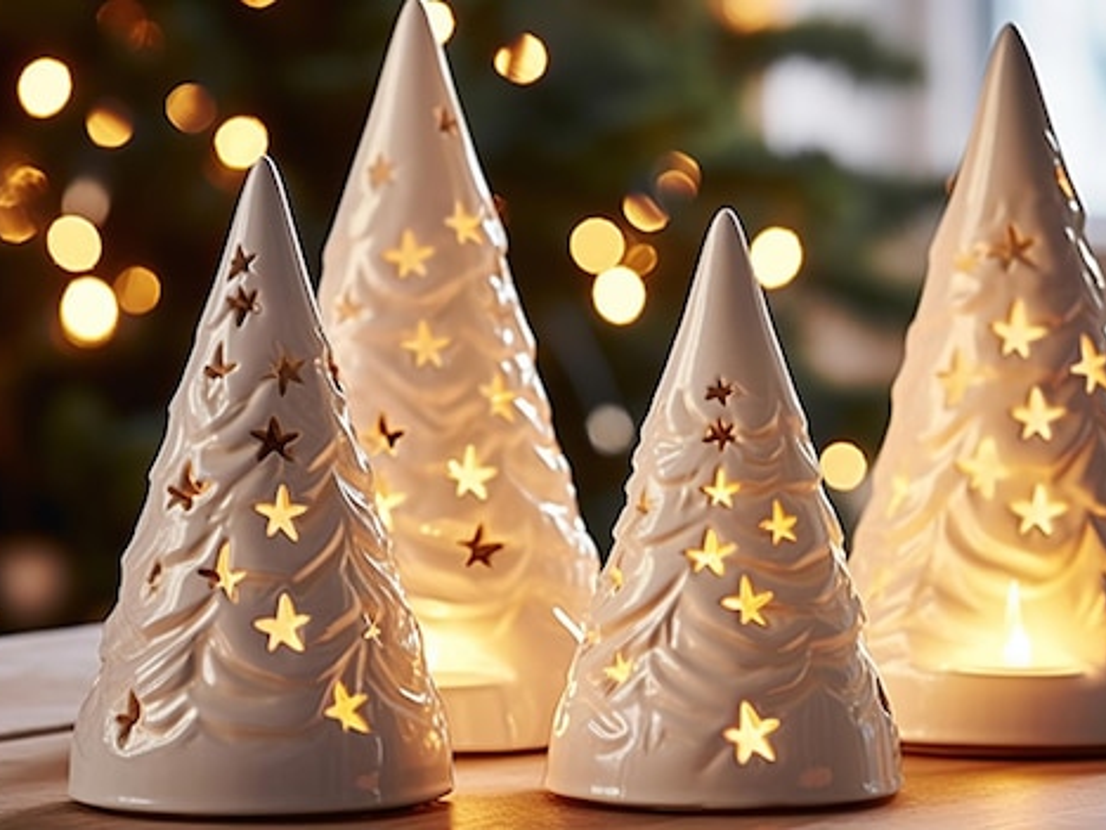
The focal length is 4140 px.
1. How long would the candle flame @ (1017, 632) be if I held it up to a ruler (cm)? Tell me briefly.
It's 2.4 centimetres long.
